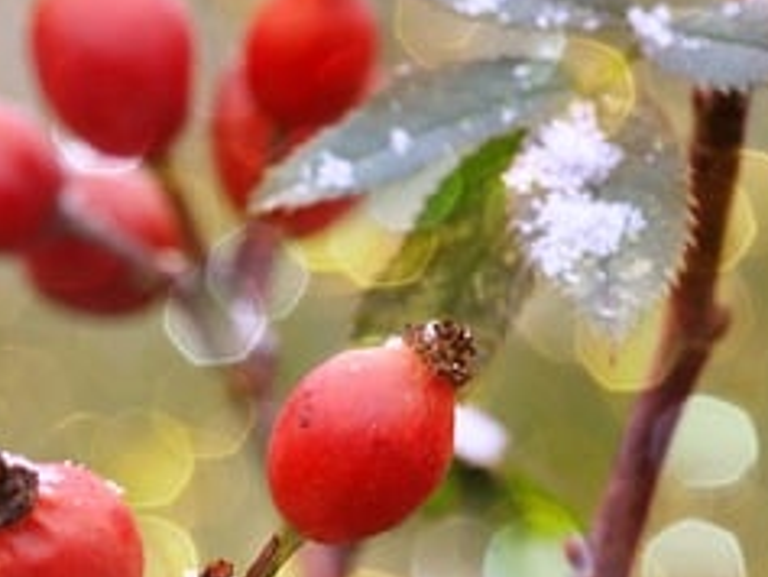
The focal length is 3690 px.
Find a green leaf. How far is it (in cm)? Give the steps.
Location: (413, 128)
Edges: (254, 196), (562, 69)
Size in the image = √((562 − 254)² + (196 − 69)²) = 333 px
True size ≈ 2.6 cm
Distance = focal length × true size / size in the image = 3690 × 2.6 / 333 = 28.8 cm
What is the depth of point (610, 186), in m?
0.280
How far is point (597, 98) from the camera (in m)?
0.292
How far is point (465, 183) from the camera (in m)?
0.290
